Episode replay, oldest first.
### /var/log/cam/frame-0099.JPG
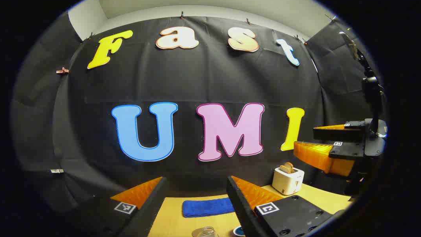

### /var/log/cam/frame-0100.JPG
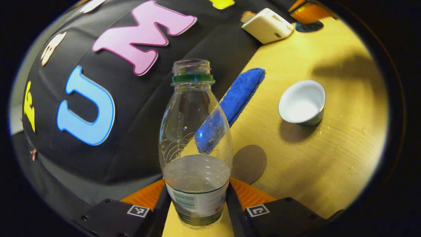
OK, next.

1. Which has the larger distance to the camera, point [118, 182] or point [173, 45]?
point [118, 182]
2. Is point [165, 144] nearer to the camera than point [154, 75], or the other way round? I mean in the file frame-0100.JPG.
point [165, 144]
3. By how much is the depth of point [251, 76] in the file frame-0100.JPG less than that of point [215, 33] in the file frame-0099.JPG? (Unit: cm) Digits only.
17.5
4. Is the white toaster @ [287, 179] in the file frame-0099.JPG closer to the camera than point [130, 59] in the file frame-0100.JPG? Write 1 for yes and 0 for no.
0
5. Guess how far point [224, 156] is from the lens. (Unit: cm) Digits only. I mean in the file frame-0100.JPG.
8.8
